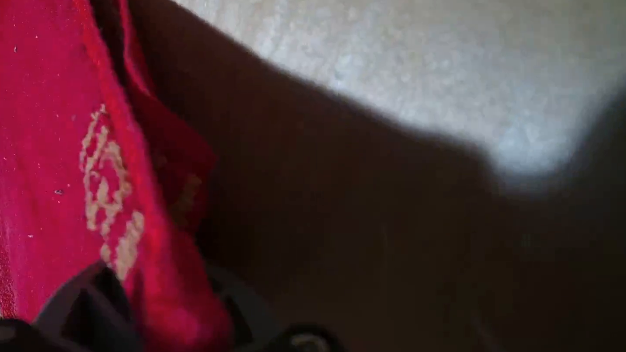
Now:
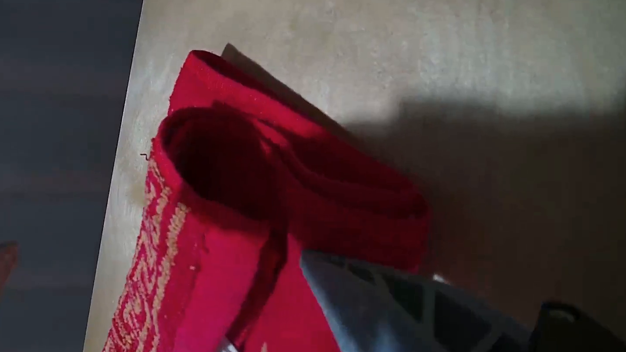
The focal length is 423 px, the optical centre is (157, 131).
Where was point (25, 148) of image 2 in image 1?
out of view
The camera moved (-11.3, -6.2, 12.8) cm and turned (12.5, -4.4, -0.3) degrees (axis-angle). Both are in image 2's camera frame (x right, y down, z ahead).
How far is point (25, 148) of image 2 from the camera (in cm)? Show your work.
In image 1: out of view, so can't triangulate
Estimated depth: about 85.6 cm
